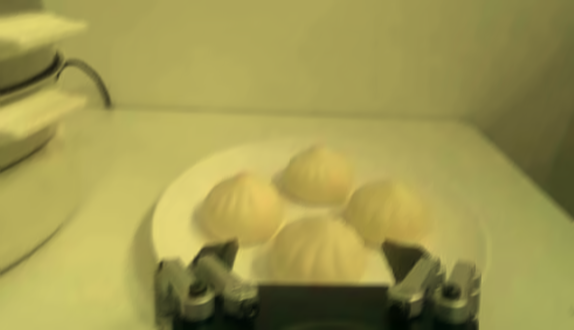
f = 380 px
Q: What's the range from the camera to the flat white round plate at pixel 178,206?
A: Roughly 38.9 centimeters
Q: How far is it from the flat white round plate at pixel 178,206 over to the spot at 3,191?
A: Roughly 14.5 centimeters
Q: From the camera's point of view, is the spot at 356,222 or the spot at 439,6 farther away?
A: The spot at 439,6
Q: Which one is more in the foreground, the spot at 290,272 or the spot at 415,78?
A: The spot at 290,272
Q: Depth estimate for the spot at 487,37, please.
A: Roughly 59.1 centimeters
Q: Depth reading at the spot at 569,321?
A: Roughly 31.2 centimeters
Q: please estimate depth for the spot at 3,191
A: Roughly 30.2 centimeters
